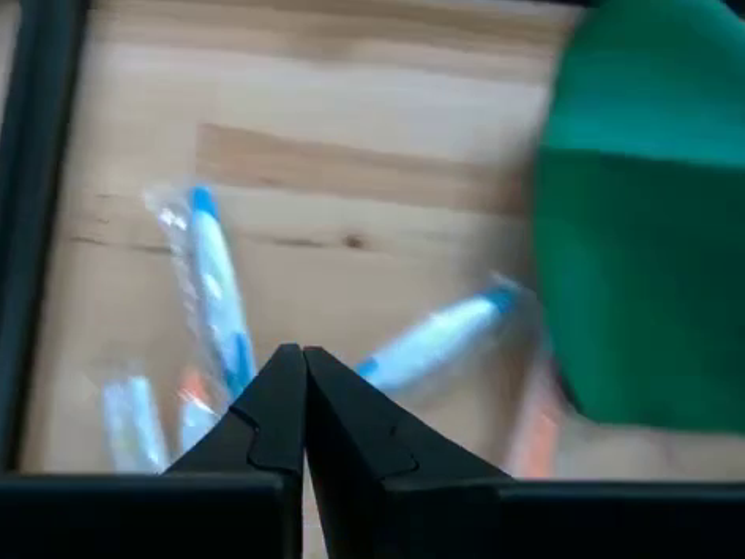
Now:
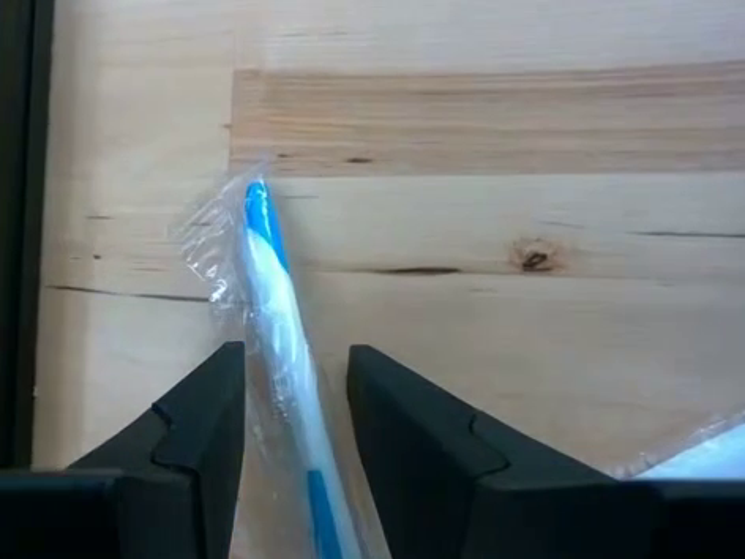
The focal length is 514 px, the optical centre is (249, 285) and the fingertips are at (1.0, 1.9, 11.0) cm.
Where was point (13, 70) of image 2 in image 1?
[61, 102]
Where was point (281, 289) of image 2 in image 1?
[222, 255]
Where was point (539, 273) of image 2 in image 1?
[356, 249]
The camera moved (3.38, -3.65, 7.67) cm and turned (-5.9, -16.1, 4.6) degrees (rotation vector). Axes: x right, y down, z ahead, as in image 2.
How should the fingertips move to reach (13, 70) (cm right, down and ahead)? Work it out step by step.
Match in image 1: (61, 102)
Lens distortion: small
Without the rotation = (61, 102) rotated by (5.9, 16.1, -4.6) degrees = (193, 64)
Parallax in x = 193 - 13 = 180 px
Pixels from centre = 193 - 249 = -56 px
Depth = (focal length * move right - pixels from centre * move ahead) / parallax = (514 * 3.38 - (-56) * 7.67) / 180 = (1737.32 - (-429.52)) / 180 = 2166.84 / 180 = 12.0 cm
Right of the camera = (x - centre x) * depth / focal length = (13 - 249) * 12.0 / 514 = -5.5 cm
Down from the camera = (y - centre y) * depth / focal length = (70 - 285) * 12.0 / 514 = -5.0 cm
Offset = (right, down, depth) - fingertips = (-5.5, -5.0, 12.0) - (1.0, 1.9, 11.0) = (-6.5, -6.9, 1.0) cm
If I closed now, would that point be between the fingertips? no
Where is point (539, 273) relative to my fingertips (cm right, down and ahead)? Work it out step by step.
Match in image 1: (356, 249)
Lens distortion: small
Without the rotation = (356, 249) rotated by (5.9, 16.1, -4.6) degrees = (517, 172)
Parallax in y = 172 - 273 = -101 px
Pixels from centre = 172 - 285 = -113 px
Depth = (focal length * move down - pixels from centre * move ahead) / parallax = (514 * (-3.65) - (-113) * 7.67) / (-101) = (-1876.1 - (-866.71)) / (-101) = -1009.39 / (-101) = 10.0 cm
Right of the camera = (x - centre x) * depth / focal length = (539 - 249) * 10.0 / 514 = 5.6 cm
Down from the camera = (y - centre y) * depth / focal length = (273 - 285) * 10.0 / 514 = -0.2 cm
Offset = (right, down, depth) - fingertips = (5.6, -0.2, 10.0) - (1.0, 1.9, 11.0) = (4.6, -2.1, -1.0) cm
If I closed now, would that point be between the fingertips? no
